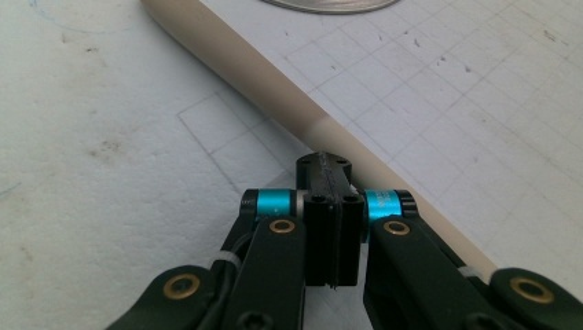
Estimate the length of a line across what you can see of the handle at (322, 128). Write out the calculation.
Real size ~ 1.3 cm
Opposite edges: (308, 146), (332, 117)
Size in pixels = sqrt((332 - 308)**2 + (146 - 117)**2) = 38 px
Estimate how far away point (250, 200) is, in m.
0.081
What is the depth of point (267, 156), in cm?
11.9
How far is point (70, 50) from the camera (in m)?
0.132
